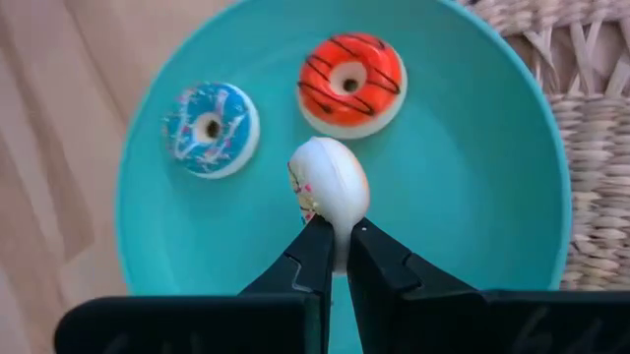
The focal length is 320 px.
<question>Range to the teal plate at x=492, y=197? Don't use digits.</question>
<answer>one hundred thirty-two millimetres</answer>
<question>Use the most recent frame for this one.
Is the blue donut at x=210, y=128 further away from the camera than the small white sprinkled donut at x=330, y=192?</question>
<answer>yes</answer>
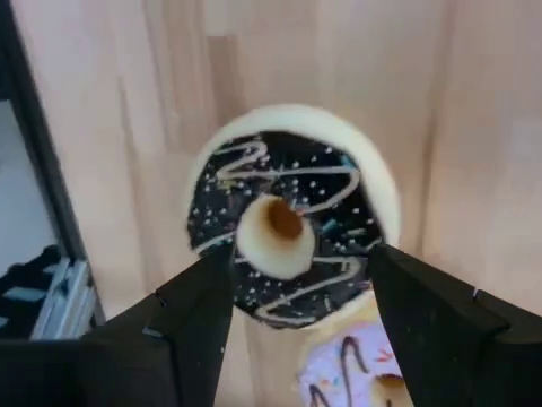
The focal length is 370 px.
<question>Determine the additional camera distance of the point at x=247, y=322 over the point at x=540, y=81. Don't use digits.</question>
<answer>eighty millimetres</answer>
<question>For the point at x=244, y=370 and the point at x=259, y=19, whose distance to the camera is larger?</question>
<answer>the point at x=244, y=370</answer>
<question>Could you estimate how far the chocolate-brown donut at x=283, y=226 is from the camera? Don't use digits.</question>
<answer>one hundred twenty millimetres</answer>
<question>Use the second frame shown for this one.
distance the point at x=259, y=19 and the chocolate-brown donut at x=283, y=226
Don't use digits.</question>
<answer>seventy-seven millimetres</answer>
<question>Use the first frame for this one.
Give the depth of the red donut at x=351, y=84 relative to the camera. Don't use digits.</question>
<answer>one hundred forty-two millimetres</answer>
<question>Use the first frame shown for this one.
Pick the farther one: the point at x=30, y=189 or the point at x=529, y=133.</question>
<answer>the point at x=30, y=189</answer>
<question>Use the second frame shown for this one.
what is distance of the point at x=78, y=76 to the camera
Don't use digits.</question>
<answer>one hundred seventy millimetres</answer>
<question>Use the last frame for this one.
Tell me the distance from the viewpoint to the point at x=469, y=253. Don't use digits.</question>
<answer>one hundred forty-three millimetres</answer>
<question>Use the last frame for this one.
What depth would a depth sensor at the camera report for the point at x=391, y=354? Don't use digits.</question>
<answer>one hundred sixty-four millimetres</answer>
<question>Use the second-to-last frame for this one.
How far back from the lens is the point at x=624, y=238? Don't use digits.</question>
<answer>one hundred twenty-six millimetres</answer>
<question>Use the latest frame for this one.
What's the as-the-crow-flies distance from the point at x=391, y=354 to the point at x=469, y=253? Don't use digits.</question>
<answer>fifty-eight millimetres</answer>
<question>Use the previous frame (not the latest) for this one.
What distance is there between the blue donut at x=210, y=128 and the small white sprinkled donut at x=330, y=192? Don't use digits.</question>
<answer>ninety-six millimetres</answer>
